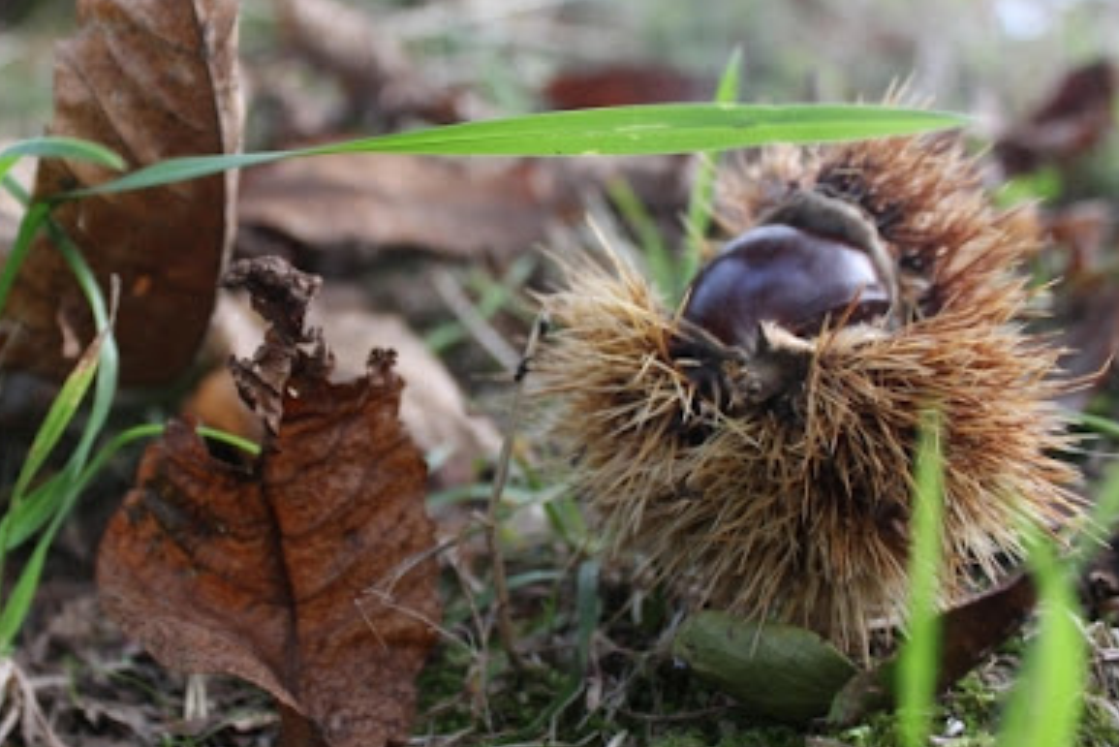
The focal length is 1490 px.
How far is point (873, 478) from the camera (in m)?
0.192
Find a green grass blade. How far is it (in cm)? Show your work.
Pixel: (582, 132)
Edges: (33, 140), (948, 114)
Size in pixels = sqrt((948 - 33)^2 + (140 - 114)^2) = 915 px
Actual size ≈ 11.4 cm
Depth = focal length * actual size / size in pixels = 1490 * 11.4 / 915 = 18.6 cm
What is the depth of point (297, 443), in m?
0.201
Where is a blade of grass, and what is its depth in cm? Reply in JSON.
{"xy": [925, 638], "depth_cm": 14.1}
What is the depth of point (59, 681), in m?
0.222
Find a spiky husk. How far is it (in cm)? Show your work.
Pixel: (835, 417)
Edges: (579, 492), (1033, 335)
Size in pixels = sqrt((1033 - 579)^2 + (492 - 335)^2) = 480 px
Actual size ≈ 6.3 cm
Depth = focal length * actual size / size in pixels = 1490 * 6.3 / 480 = 19.6 cm
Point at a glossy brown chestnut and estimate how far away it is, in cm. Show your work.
Pixel: (783, 286)
Edges: (687, 295), (879, 277)
Size in pixels = sqrt((879 - 687)^2 + (295 - 277)^2) = 193 px
Actual size ≈ 2.7 cm
Depth = focal length * actual size / size in pixels = 1490 * 2.7 / 193 = 20.8 cm
